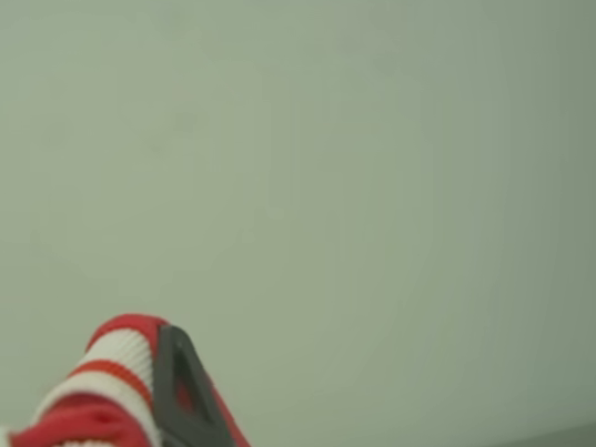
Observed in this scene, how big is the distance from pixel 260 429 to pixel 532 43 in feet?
1.607

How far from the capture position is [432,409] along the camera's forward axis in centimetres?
65.2

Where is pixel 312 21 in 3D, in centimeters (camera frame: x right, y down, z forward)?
(1.0, -19.7, 59.6)

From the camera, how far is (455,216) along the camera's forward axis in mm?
637

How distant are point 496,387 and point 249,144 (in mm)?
396

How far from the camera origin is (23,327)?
568 millimetres

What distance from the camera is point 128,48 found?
56.9cm

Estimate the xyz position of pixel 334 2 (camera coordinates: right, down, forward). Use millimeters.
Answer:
(31, -213, 598)

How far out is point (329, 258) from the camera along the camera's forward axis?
0.621 m

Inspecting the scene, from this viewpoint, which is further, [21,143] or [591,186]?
[591,186]

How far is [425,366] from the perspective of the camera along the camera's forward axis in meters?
0.646

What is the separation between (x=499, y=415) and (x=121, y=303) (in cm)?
46.0

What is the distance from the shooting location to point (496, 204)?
0.641 metres

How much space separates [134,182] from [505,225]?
1.306 ft

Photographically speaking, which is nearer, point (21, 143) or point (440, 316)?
point (21, 143)

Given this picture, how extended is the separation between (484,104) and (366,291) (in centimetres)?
21.9

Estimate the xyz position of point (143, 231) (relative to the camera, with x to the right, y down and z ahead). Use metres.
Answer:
(-0.167, 0.005, 0.586)

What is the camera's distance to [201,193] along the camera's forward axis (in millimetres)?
593

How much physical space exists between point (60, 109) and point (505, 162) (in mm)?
466

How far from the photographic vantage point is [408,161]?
624 millimetres
